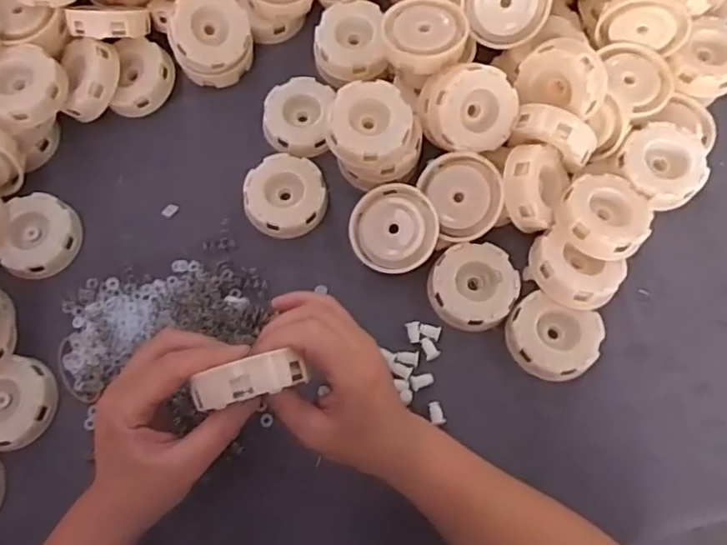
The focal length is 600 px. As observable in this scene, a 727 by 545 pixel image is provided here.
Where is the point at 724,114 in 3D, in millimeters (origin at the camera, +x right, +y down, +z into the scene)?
(307, -135, 528)

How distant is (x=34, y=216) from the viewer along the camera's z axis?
465mm

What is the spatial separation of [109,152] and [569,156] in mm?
373

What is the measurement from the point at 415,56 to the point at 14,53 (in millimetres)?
318

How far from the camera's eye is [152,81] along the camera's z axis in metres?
0.494

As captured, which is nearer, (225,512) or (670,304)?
(225,512)

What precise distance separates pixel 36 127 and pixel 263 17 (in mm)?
211

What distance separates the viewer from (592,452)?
441 millimetres

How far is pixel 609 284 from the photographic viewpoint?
44.1 centimetres

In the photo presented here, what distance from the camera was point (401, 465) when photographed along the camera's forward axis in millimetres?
352

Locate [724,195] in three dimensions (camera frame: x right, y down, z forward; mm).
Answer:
(292, -63, 502)

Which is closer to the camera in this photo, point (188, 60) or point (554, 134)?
point (554, 134)

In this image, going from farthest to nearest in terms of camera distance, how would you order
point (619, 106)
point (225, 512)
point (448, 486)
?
point (619, 106)
point (225, 512)
point (448, 486)

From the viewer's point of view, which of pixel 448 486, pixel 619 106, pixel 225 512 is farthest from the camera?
pixel 619 106

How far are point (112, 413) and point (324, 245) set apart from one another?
224mm

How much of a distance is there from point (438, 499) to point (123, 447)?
0.184 m

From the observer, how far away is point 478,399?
45.0 centimetres

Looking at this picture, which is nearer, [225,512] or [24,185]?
[225,512]

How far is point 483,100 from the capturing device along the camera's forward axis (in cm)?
45.7

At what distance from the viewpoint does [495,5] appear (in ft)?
1.562

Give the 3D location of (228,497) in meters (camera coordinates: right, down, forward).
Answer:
(-0.096, 0.159, 0.418)

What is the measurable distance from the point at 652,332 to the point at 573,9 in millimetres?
285

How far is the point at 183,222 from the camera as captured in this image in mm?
484
